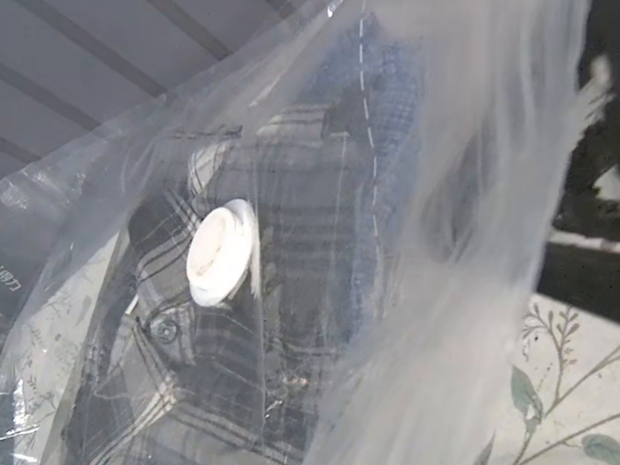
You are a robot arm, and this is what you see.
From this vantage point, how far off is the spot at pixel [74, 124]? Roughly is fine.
51 cm
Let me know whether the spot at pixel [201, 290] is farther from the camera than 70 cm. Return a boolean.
false
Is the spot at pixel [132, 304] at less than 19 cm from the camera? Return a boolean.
false
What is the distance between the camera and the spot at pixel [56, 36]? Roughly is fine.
46 cm
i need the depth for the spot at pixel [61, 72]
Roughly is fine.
48 cm
